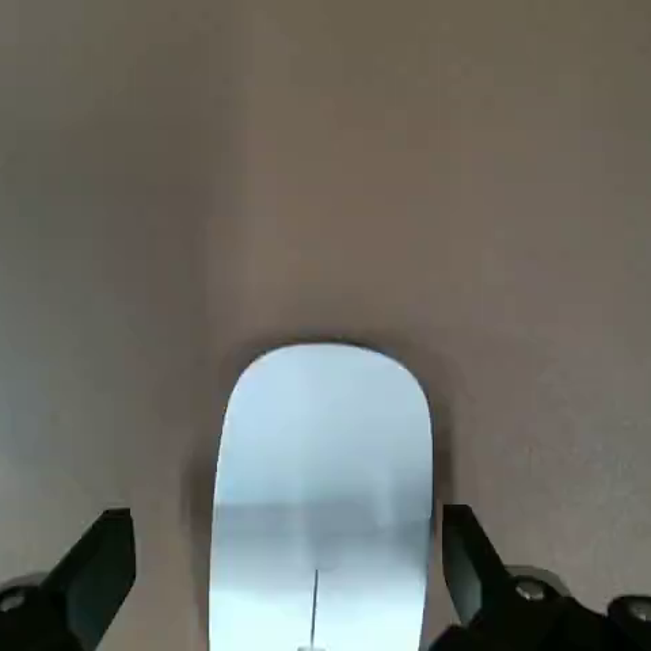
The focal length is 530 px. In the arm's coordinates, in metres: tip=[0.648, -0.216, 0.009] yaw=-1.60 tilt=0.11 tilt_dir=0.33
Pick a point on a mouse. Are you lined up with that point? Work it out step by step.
Mouse: pixel (322, 511)
Going straight down, the gripper lands at: (293, 511)
Gap right in the image ≈ 0.009 m
Gap up in the image ≈ 0.007 m
Image right, in the arm's axes = (cos(yaw), sin(yaw)) = (cos(-1.60), sin(-1.60)) = (-0.029, -1.000)
Image up, in the arm's axes = (-sin(yaw), cos(yaw)) = (1.000, -0.029)
Move = gap right × image right + gap up × image up = 0.009 × (-0.029, -1.000) + 0.007 × (1.000, -0.029) = (0.007, -0.009) m
Goal = tip + move = (0.648, -0.216) + (0.007, -0.009) = (0.655, -0.225) m
Length of the move = √(0.007² + (-0.009)²) = 0.011 m
Lined up (within 0.02 m)? 0.011 < 0.02, so yes
